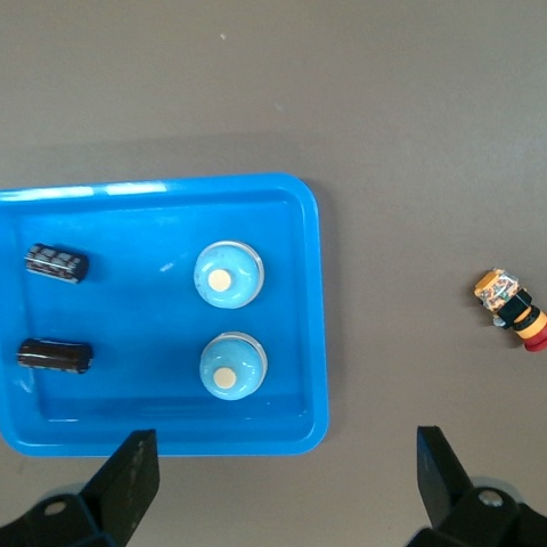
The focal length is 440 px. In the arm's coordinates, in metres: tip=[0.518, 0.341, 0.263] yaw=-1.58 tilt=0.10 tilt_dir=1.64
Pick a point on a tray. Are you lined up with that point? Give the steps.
Tray: at (316, 285)
Going straight down, the gripper lands at: (329, 302)
Error right in the picture ~ -0.009 m
Error up in the picture ~ 0.022 m
Picture right, in the arm's axes = (cos(yaw), sin(yaw)) = (cos(-1.58), sin(-1.58)) = (-0.009, -1.000)
Picture up, in the arm's axes = (-sin(yaw), cos(yaw)) = (1.000, -0.009)
Move = error right * picture right + error up * picture up = -0.009 * (-0.009, -1.000) + 0.022 * (1.000, -0.009) = (0.022, 0.009) m
New position = tip + move = (0.518, 0.341) + (0.022, 0.009) = (0.540, 0.350) m
Length of the move = sqrt(0.022**2 + 0.009**2) = 0.024 m
Lined up (within 0.02 m)? 0.024 >= 0.02, so no
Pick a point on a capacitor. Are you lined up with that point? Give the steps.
Capacitor: at (55, 354)
Going straight down, the gripper lands at: (329, 302)
Error right in the picture ~ -0.264 m
Error up in the picture ~ -0.047 m
Picture right, in the arm's axes = (cos(yaw), sin(yaw)) = (cos(-1.58), sin(-1.58)) = (-0.009, -1.000)
Picture up, in the arm's axes = (-sin(yaw), cos(yaw)) = (1.000, -0.009)
Move = error right * picture right + error up * picture up = -0.264 * (-0.009, -1.000) + (-0.047) * (1.000, -0.009) = (-0.045, 0.264) m
New position = tip + move = (0.518, 0.341) + (-0.045, 0.264) = (0.473, 0.605) m
Length of the move = sqrt((-0.045)**2 + 0.264**2) = 0.268 m
Lined up (within 0.02 m)? 0.268 >= 0.02, so no
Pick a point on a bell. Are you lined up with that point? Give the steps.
Bell: at (229, 276)
Going straight down, the gripper lands at: (329, 302)
Error right in the picture ~ -0.084 m
Error up in the picture ~ 0.031 m
Picture right, in the arm's axes = (cos(yaw), sin(yaw)) = (cos(-1.58), sin(-1.58)) = (-0.009, -1.000)
Picture up, in the arm's axes = (-sin(yaw), cos(yaw)) = (1.000, -0.009)
Move = error right * picture right + error up * picture up = -0.084 * (-0.009, -1.000) + 0.031 * (1.000, -0.009) = (0.032, 0.084) m
New position = tip + move = (0.518, 0.341) + (0.032, 0.084) = (0.550, 0.425) m
Length of the move = sqrt(0.032**2 + 0.084**2) = 0.090 m
Lined up (within 0.02 m)? 0.090 >= 0.02, so no
